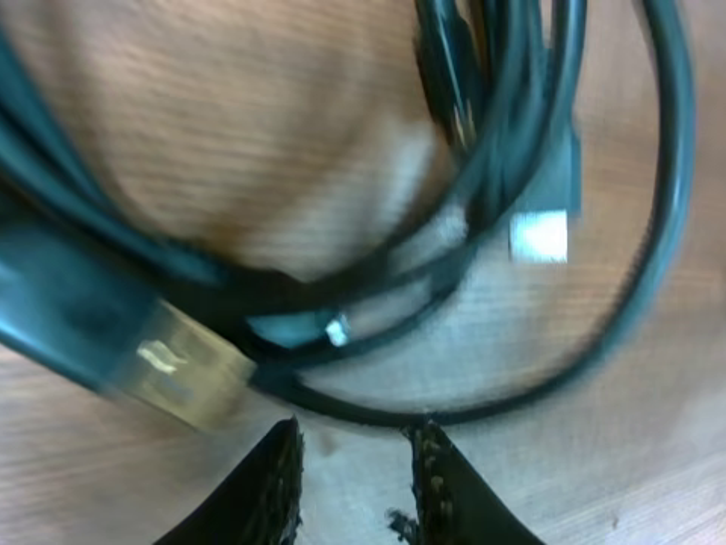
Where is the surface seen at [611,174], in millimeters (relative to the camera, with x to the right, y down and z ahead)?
(80, -31, 156)

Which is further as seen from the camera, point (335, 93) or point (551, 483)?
point (551, 483)

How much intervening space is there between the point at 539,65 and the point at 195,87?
89mm

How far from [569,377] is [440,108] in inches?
4.06

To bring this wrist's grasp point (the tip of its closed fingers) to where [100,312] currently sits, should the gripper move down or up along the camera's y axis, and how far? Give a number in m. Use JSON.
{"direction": "up", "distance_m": 0.027}

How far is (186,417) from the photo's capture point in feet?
0.321

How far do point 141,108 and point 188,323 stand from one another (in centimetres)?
3.9

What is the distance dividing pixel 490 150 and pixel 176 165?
0.253 feet

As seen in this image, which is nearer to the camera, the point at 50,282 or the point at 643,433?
the point at 50,282

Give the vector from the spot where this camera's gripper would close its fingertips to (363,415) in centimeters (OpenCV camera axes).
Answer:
(0.1, 0.1, 2.6)

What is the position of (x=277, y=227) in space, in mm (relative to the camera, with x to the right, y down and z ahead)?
(-17, -9, 100)

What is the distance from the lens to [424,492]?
7.9 centimetres

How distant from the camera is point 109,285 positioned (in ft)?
0.278

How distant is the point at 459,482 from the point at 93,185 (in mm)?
74

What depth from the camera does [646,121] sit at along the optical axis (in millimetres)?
160

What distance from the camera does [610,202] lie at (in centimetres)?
15.8

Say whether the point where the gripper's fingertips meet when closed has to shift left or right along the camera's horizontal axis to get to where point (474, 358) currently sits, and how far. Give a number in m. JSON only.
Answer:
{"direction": "right", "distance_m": 0.032}

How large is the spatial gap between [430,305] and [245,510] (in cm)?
7.5

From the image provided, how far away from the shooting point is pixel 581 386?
17.0 cm

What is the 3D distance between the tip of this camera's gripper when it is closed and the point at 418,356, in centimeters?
3.7

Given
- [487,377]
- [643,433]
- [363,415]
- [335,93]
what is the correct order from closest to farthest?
[335,93] → [363,415] → [487,377] → [643,433]

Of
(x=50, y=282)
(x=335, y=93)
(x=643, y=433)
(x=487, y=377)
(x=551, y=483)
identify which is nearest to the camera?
(x=50, y=282)

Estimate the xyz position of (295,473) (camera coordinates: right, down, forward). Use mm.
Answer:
(-12, 35, 85)

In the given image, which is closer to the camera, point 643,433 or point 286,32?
point 286,32

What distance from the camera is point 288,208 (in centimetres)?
10.1

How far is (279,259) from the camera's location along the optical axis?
0.102 metres

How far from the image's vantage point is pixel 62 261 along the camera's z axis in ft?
0.263
